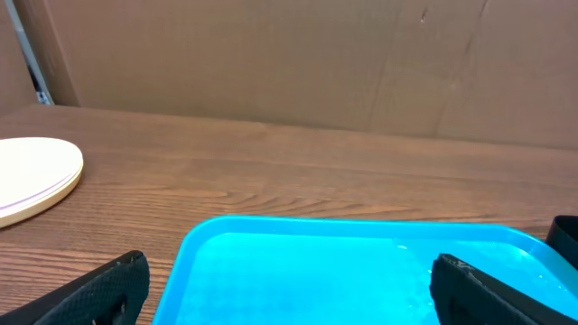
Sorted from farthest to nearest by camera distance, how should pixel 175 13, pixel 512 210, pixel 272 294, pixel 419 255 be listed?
pixel 175 13 > pixel 512 210 > pixel 419 255 > pixel 272 294

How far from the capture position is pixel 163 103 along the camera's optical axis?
633 mm

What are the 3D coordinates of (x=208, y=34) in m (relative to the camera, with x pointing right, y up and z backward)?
(-0.154, 0.241, -0.547)

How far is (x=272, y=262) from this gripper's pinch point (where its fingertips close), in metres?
0.216

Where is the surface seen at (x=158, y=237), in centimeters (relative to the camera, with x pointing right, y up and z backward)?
(-14.4, -8.2, -31.9)

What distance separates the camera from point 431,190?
0.444 meters

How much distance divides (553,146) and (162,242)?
787 millimetres

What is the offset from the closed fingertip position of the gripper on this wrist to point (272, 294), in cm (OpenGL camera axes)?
(-1.6, -8.7, -17.3)

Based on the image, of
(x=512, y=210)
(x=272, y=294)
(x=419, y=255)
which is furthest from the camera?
(x=512, y=210)

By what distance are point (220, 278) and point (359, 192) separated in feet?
0.759

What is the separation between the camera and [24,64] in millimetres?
607

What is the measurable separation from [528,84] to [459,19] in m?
0.202

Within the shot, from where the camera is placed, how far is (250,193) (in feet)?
1.322

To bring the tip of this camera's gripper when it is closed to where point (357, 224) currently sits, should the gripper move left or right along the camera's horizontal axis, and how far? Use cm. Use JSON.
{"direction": "right", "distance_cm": 7.8}

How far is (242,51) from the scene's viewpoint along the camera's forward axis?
55.6 centimetres

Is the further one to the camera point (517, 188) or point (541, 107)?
point (541, 107)

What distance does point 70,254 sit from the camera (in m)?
0.291

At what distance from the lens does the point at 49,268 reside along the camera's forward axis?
27.5 centimetres

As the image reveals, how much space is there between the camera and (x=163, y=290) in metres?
0.264

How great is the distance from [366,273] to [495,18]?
500 mm

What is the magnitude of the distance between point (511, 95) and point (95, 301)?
71.8cm

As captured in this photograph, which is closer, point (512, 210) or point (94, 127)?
point (512, 210)

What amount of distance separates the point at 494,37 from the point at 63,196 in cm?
71.5

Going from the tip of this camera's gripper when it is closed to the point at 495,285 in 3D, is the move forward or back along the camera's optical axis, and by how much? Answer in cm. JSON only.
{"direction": "back", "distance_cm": 2.4}

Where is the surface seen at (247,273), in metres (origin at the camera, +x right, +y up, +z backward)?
(-0.043, -0.108, -0.285)

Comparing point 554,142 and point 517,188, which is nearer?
point 517,188

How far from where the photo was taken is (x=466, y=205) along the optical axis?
0.418 metres
